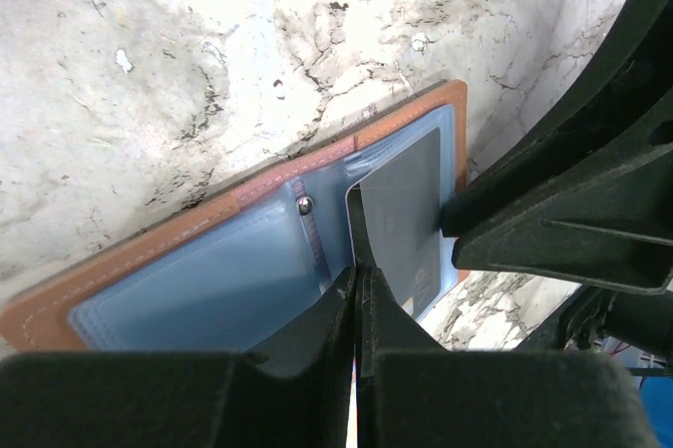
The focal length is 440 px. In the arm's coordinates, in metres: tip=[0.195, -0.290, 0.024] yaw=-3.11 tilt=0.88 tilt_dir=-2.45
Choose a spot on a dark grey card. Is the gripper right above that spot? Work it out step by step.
Dark grey card: at (395, 198)
Going straight down, the gripper lands at: (329, 260)
Offset right in the image ~ 0.023 m
Offset up in the image ~ 0.021 m
Image right, in the arm's axes = (cos(yaw), sin(yaw)) = (cos(-3.11), sin(-3.11)) = (-1.000, -0.032)
Image up, in the arm's axes = (-sin(yaw), cos(yaw)) = (0.032, -1.000)
Move = offset right * image right + offset up * image up = 0.023 * (-1.000, -0.032) + 0.021 * (0.032, -1.000) = (-0.022, -0.022) m
Target = tip + move = (0.195, -0.290) + (-0.022, -0.022) = (0.173, -0.312) m
Length of the move = sqrt((-0.022)**2 + (-0.022)**2) = 0.031 m
Lined up (within 0.02 m)? 0.031 >= 0.02, so no
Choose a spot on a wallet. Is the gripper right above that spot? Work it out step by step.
Wallet: at (203, 284)
Going straight down, the gripper lands at: (329, 260)
Offset right in the image ~ -0.050 m
Offset up in the image ~ 0.014 m (as if seen from straight overhead; perspective puts the point's pixel below the landing spot)
Image right, in the arm's axes = (cos(yaw), sin(yaw)) = (cos(-3.11), sin(-3.11)) = (-1.000, -0.032)
Image up, in the arm's axes = (-sin(yaw), cos(yaw)) = (0.032, -1.000)
Move = offset right * image right + offset up * image up = -0.050 * (-1.000, -0.032) + 0.014 * (0.032, -1.000) = (0.050, -0.012) m
Target = tip + move = (0.195, -0.290) + (0.050, -0.012) = (0.245, -0.302) m
Length of the move = sqrt(0.050**2 + (-0.012)**2) = 0.051 m
Lined up (within 0.02 m)? 0.051 >= 0.02, so no
